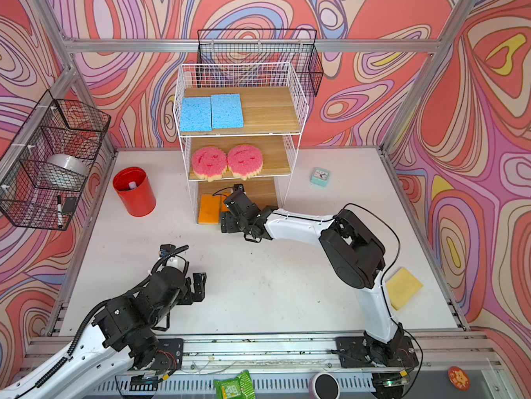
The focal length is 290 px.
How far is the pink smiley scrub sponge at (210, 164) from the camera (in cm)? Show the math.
Physical size ~ 9.7 cm
Opposite edges: (192, 164), (227, 164)
Apparent size = 227 - 192 = 35 px
Depth = focal length * physical size / apparent size = 290 * 9.7 / 35 = 80.4 cm
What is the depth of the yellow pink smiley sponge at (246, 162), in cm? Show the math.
Physical size ~ 10.3 cm
Opposite edges: (227, 162), (264, 162)
Apparent size = 264 - 227 = 37 px
Depth = focal length * physical size / apparent size = 290 * 10.3 / 37 = 80.7 cm
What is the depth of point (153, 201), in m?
1.06
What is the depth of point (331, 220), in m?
0.58
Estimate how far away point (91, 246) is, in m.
0.95
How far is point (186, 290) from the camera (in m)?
0.59
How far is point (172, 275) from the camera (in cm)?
59.5
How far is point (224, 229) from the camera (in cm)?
88.6
